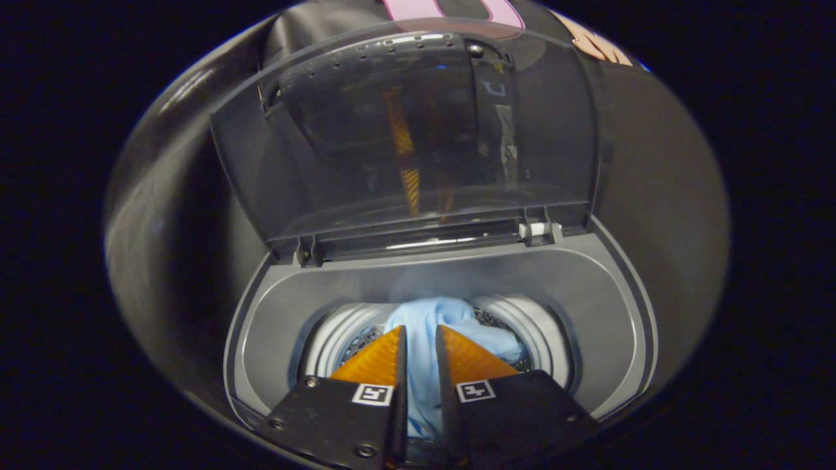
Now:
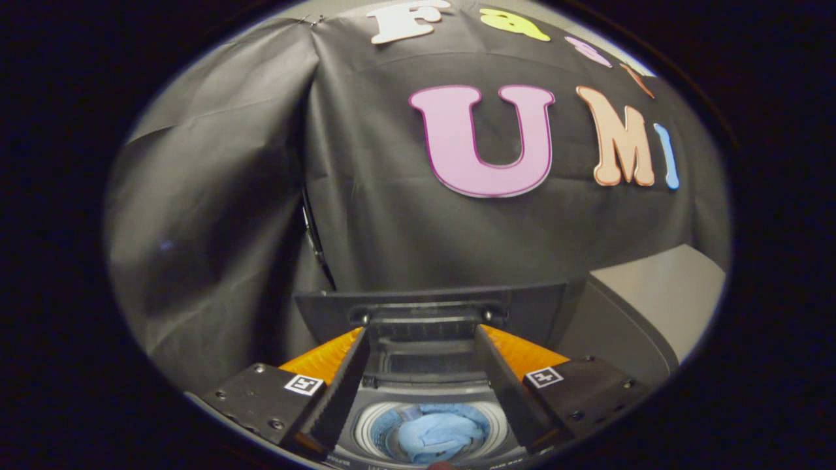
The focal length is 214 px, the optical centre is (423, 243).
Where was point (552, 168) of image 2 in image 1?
[530, 27]
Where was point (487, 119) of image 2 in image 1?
out of view
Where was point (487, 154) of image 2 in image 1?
[455, 11]
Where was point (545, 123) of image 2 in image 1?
out of view
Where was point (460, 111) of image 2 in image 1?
out of view
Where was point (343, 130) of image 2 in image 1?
out of view
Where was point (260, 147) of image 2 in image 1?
out of view
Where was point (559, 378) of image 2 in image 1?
on the gripper
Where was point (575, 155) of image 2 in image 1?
out of view
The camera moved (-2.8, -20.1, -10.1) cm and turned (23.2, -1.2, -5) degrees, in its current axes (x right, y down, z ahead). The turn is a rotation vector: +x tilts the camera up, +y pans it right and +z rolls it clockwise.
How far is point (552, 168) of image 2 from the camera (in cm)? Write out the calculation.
In image 1: (530, 27)
Lens distortion: too large to triangulate
Estimated depth: about 38.1 cm
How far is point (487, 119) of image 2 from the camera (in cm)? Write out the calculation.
In image 1: out of view, so can't triangulate
Estimated depth: about 36.2 cm
